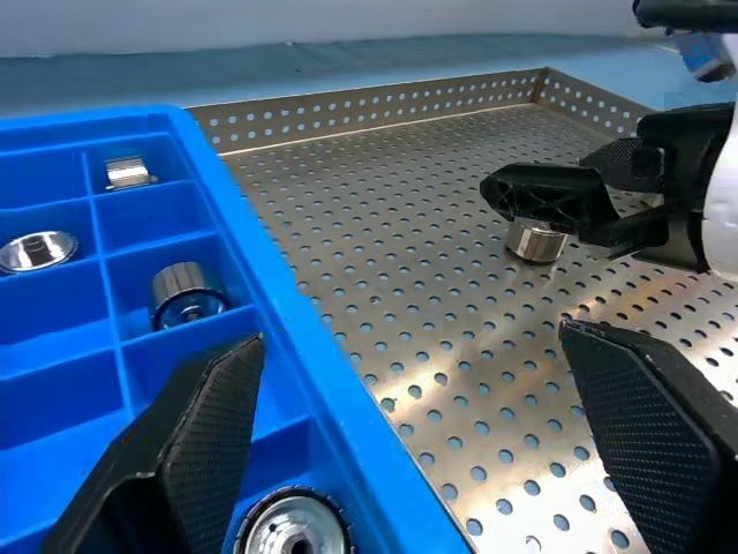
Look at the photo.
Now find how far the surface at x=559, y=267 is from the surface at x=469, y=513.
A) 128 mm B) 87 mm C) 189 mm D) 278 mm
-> C) 189 mm
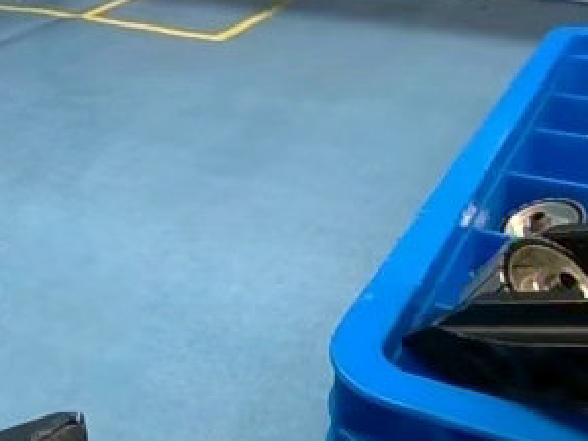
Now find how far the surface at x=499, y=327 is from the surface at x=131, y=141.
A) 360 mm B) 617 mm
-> A) 360 mm
